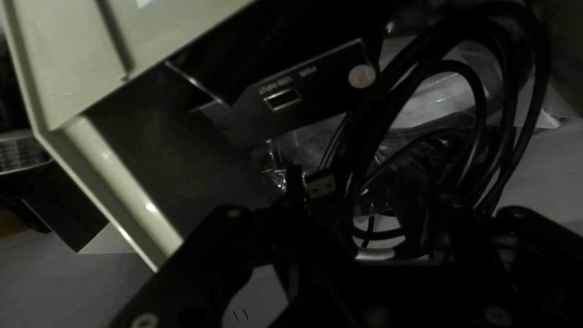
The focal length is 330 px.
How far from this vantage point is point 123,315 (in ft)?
0.24

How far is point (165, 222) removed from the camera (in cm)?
14.6

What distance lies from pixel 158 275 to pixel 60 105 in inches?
3.29

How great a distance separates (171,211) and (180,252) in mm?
60

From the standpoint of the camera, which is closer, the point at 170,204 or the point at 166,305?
the point at 166,305

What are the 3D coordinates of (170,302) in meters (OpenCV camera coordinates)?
(-0.028, 0.032, 0.078)

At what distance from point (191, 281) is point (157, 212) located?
0.07 meters

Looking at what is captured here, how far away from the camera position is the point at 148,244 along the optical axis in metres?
0.15

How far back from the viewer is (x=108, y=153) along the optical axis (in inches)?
5.32

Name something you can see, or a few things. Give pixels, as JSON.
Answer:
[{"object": "looped cable", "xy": [505, 63]}, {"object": "USB plug", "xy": [321, 184]}]

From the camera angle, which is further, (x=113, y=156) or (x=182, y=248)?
(x=113, y=156)

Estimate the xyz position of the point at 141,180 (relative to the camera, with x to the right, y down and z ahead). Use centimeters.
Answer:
(-6.4, 0.6, 14.2)

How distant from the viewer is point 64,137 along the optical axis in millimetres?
134

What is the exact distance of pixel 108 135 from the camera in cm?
13.6

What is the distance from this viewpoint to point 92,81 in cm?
12.0

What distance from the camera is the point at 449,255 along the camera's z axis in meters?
0.09

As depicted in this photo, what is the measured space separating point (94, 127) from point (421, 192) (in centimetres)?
13.4

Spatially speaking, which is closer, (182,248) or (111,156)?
(182,248)
